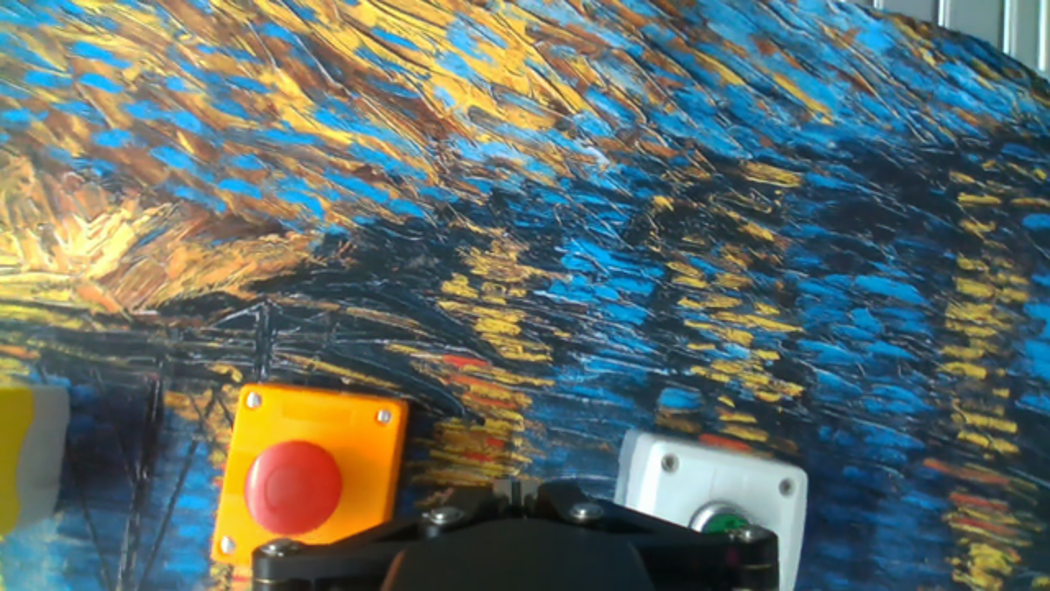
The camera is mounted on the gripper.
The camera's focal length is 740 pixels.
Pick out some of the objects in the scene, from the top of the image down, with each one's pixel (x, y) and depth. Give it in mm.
1. yellow and white box: [33, 419], 355 mm
2. orange box with red button: [304, 465], 307 mm

